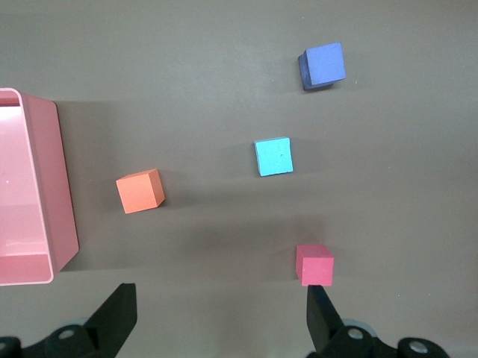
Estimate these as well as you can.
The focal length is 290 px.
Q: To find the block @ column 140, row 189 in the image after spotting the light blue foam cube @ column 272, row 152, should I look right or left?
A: Left.
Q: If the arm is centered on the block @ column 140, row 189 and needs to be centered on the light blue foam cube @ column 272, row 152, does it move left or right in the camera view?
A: Right.
